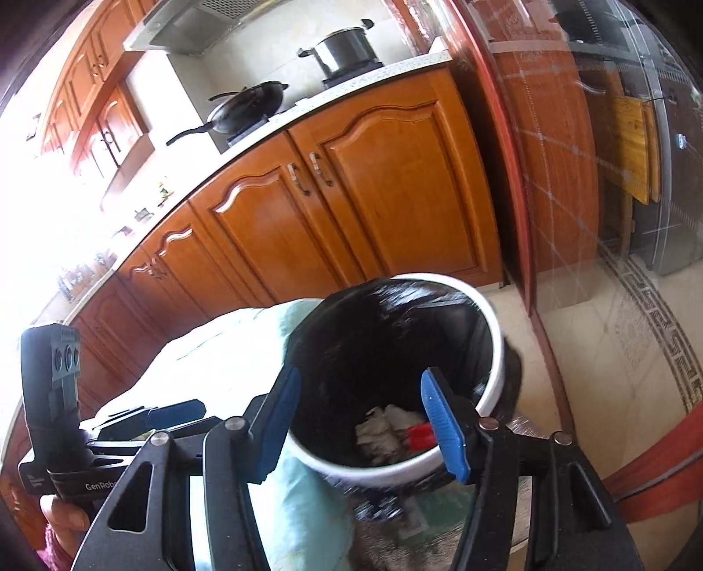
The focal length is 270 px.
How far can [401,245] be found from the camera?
0.80 meters

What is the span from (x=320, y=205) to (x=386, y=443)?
659 millimetres

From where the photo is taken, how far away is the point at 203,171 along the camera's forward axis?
0.69 metres

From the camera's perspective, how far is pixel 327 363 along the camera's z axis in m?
0.28

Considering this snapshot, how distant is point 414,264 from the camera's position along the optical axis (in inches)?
33.07

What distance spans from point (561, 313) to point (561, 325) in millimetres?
29

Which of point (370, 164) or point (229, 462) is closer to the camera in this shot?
point (229, 462)

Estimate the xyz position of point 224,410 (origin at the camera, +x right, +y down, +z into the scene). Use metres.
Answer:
(-0.165, 0.136, 0.289)

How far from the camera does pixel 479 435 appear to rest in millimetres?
71

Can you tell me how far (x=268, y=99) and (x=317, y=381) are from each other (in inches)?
38.91

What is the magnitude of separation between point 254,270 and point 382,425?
81.1 centimetres

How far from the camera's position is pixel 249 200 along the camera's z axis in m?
0.76

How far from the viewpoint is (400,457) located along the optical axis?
273mm

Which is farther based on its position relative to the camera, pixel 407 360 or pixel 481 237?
pixel 481 237

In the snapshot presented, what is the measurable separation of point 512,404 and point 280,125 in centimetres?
74.7

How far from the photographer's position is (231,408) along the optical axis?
0.938ft

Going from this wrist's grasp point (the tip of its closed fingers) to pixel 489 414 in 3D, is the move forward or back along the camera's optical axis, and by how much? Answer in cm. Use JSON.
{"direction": "forward", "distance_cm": 1.9}

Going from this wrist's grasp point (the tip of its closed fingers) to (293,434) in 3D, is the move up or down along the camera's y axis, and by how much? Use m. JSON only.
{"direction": "down", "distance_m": 0.070}

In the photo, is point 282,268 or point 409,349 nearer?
point 409,349

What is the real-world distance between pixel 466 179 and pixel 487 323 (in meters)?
0.59

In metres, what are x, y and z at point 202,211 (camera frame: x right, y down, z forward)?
(-0.543, -0.317, 0.802)

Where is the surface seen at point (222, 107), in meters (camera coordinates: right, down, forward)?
(-0.478, -0.688, 0.687)

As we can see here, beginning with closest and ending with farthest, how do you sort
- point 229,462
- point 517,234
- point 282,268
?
1. point 229,462
2. point 517,234
3. point 282,268

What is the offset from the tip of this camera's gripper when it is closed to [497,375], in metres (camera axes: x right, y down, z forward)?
(0.090, 0.011, 0.025)

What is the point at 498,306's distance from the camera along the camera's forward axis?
2.713 feet

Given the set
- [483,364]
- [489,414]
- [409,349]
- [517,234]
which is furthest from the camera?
[517,234]

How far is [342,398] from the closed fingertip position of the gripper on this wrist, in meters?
0.18
